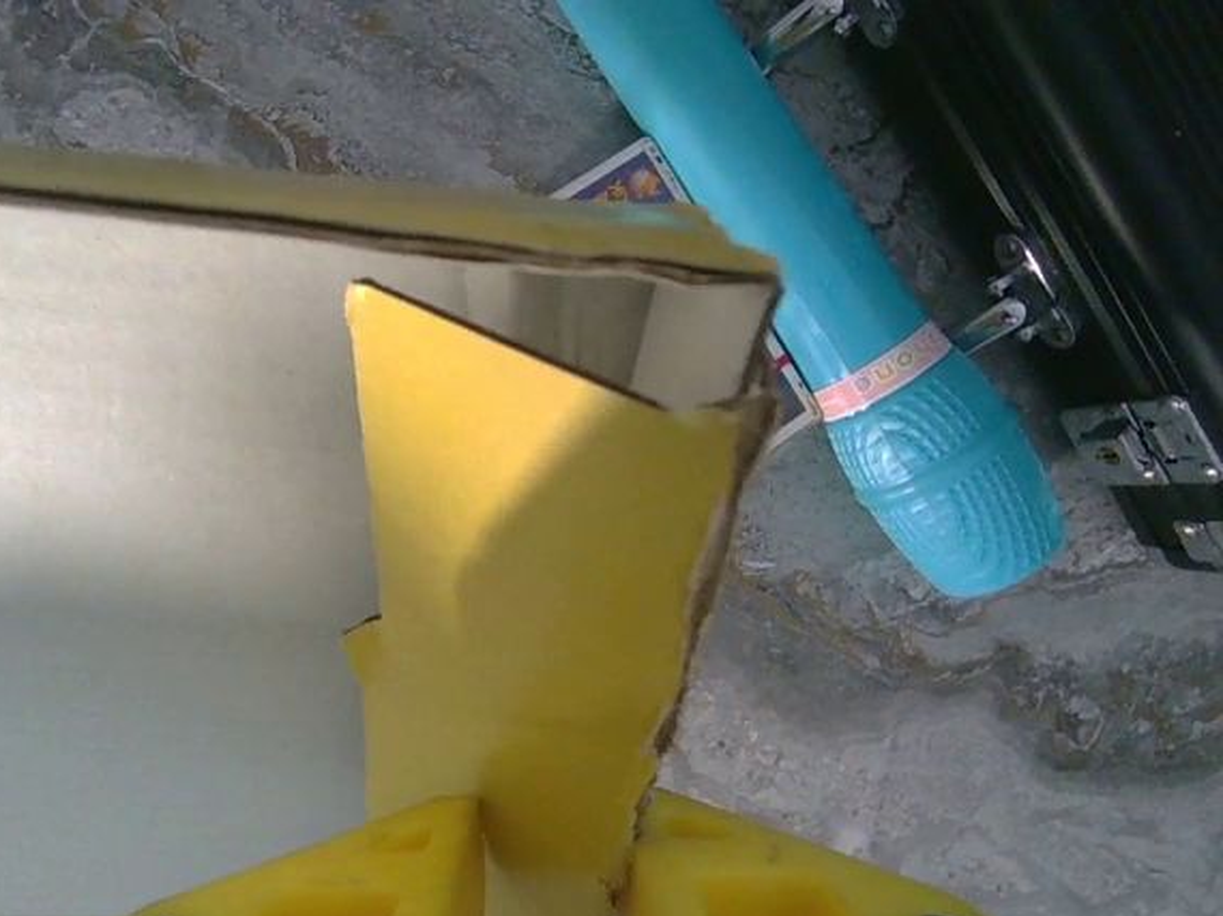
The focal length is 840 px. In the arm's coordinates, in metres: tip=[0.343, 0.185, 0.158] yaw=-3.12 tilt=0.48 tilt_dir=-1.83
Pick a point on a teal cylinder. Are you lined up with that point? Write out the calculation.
Teal cylinder: pixel (859, 282)
Where the gripper would land: (548, 832)
Gap right in the image ≈ 0.097 m
Gap up in the image ≈ 0.095 m
Image right, in the arm's axes = (cos(yaw), sin(yaw)) = (cos(-3.12), sin(-3.12)) = (-1.000, -0.022)
Image up, in the arm's axes = (-sin(yaw), cos(yaw)) = (0.022, -1.000)
Move = gap right × image right + gap up × image up = 0.097 × (-1.000, -0.022) + 0.095 × (0.022, -1.000) = (-0.095, -0.097) m
Target = tip + move = (0.343, 0.185) + (-0.095, -0.097) = (0.248, 0.088) m
Distance to move = √((-0.095)² + (-0.097)²) = 0.136 m
Lined up (within 0.02 m)? 0.136 ≥ 0.02, so no
